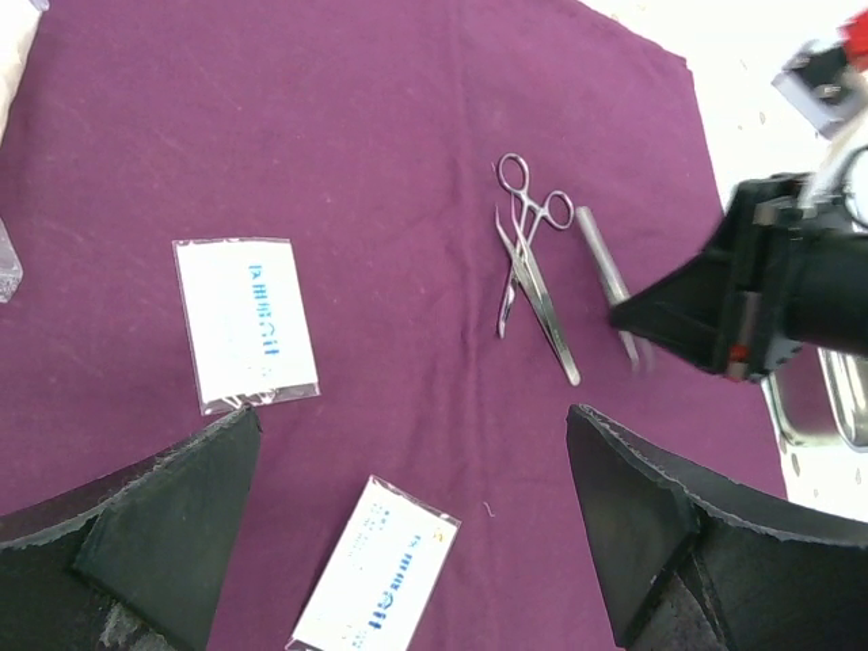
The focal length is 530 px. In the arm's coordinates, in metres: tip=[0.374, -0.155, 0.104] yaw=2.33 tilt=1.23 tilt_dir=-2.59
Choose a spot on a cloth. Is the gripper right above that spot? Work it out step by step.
Cloth: at (330, 125)
Going straight down, the gripper lands at: (310, 447)
Offset right in the image ≈ -0.005 m (measured parallel to the ground, though from here the point appears right of the landing spot)
Offset up in the image ≈ 0.159 m
Image right, in the arm's axes = (cos(yaw), sin(yaw)) = (cos(2.33), sin(2.33)) = (-0.688, 0.725)
Image up, in the arm's axes = (-sin(yaw), cos(yaw)) = (-0.725, -0.688)
Move = offset right · image right + offset up · image up = -0.005 · (-0.688, 0.725) + 0.159 · (-0.725, -0.688) = (-0.112, -0.113) m
New position = tip + move = (0.374, -0.155) + (-0.112, -0.113) = (0.262, -0.268) m
Length of the move = √((-0.112)² + (-0.113)²) = 0.159 m
Lined up (within 0.02 m)? 0.159 ≥ 0.02, so no
